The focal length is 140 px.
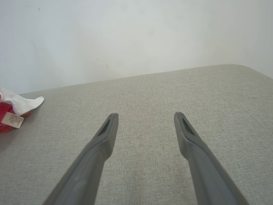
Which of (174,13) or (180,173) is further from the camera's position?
(174,13)

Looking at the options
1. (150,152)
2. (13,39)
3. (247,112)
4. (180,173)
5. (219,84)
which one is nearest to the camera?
(180,173)

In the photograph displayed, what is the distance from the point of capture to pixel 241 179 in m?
0.147

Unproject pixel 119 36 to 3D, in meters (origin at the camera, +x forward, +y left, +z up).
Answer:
(0.567, 0.066, 0.266)

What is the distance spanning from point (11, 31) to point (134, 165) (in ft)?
2.355

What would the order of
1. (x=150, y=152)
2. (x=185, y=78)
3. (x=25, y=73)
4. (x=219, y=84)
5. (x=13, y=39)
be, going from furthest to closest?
(x=25, y=73), (x=13, y=39), (x=185, y=78), (x=219, y=84), (x=150, y=152)

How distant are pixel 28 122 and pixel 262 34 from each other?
868 millimetres

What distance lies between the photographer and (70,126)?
0.272 m

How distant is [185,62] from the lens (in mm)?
610

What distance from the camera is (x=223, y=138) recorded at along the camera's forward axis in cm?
19.2

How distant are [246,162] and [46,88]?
2.569ft

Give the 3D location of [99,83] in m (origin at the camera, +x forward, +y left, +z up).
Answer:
(0.440, 0.112, 0.057)

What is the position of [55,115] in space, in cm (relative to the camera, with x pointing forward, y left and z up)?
(31.3, 17.1, -2.7)

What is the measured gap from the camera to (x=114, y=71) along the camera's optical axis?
64.1cm

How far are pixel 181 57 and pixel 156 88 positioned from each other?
0.341 metres

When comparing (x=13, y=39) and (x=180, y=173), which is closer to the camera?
(x=180, y=173)

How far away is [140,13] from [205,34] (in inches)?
10.84

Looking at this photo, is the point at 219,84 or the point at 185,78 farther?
the point at 185,78

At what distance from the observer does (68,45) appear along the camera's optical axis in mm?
590

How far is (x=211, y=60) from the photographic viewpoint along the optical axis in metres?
0.599

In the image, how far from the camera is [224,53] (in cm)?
58.1

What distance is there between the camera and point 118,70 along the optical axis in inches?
25.10

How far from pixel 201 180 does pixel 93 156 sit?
54mm
